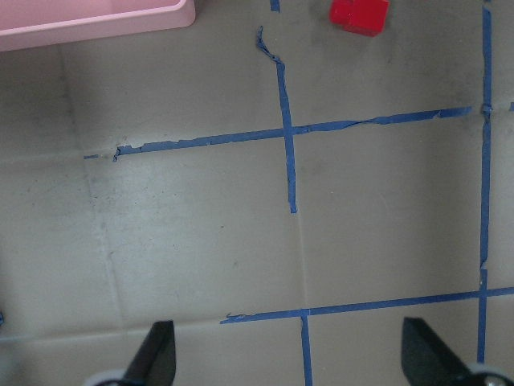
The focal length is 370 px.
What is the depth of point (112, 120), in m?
0.446
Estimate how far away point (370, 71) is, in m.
0.434
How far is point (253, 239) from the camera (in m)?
0.478
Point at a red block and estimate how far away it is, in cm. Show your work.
Position in the image: (359, 16)
Edges: (330, 18), (385, 18)
Size in the image = 385 - 330 = 55 px
Real size ≈ 5.7 cm
Distance = focal length × real size / size in the image = 370 × 5.7 / 55 = 38.3 cm
